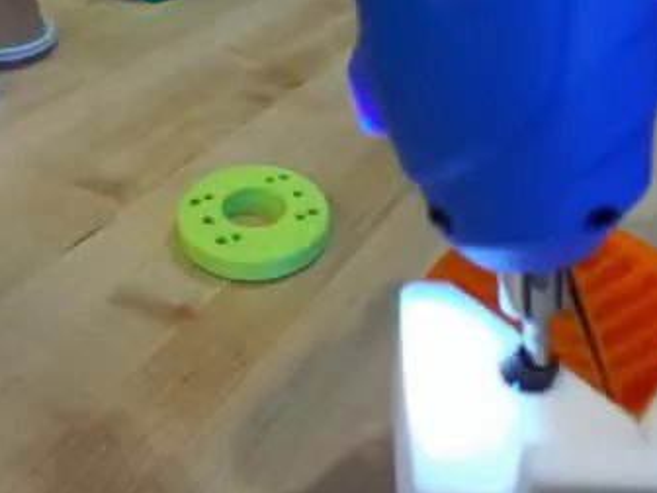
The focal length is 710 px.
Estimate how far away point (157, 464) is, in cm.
30.5
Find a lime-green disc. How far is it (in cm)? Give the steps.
Location: (251, 212)
Opposite edges: (176, 224), (329, 224)
Apparent span = 329 - 176 = 153 px
Real span: about 8.6 cm
Depth = focal length * real span / apparent span = 710 * 8.6 / 153 = 39.9 cm
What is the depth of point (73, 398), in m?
0.327
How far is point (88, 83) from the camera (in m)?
0.547
